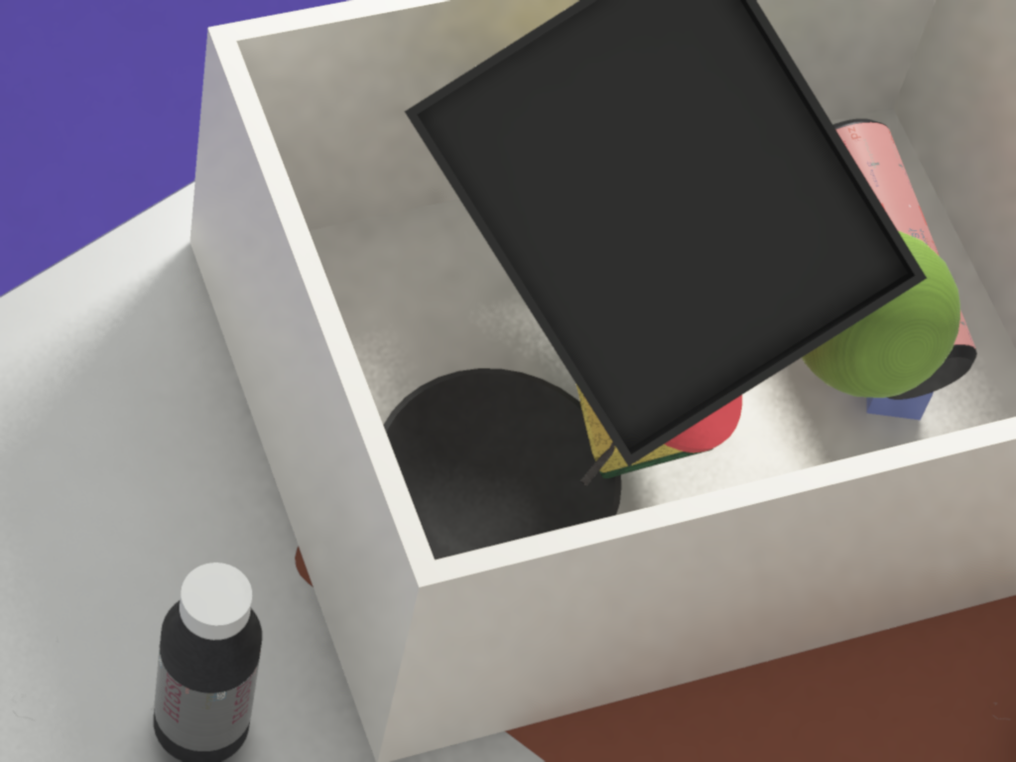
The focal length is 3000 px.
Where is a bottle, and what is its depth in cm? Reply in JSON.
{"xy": [207, 666], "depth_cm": 127.8}
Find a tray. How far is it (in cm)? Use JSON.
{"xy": [666, 204], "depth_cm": 133.0}
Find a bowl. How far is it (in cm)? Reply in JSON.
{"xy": [496, 459], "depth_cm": 145.4}
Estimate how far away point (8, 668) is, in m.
1.367
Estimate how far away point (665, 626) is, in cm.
134.6
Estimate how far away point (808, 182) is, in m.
1.331
